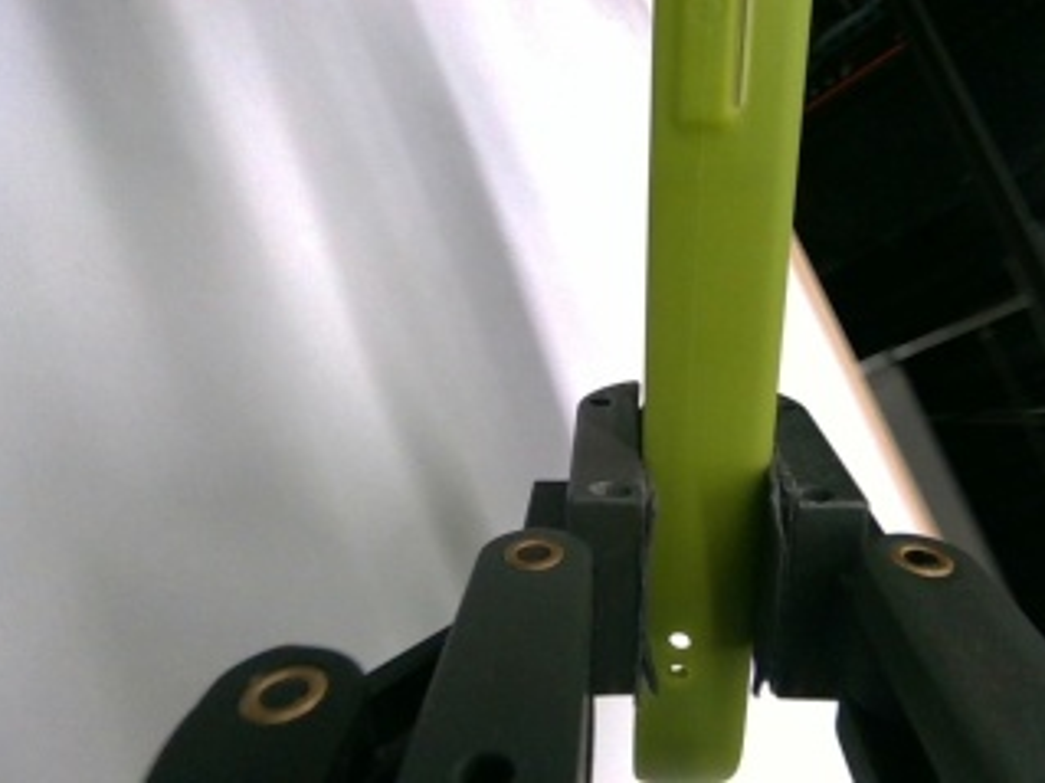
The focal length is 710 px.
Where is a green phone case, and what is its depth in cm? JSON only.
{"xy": [719, 325], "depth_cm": 7.7}
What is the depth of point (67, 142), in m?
0.130
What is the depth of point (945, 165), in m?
1.276
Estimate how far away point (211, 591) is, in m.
0.121
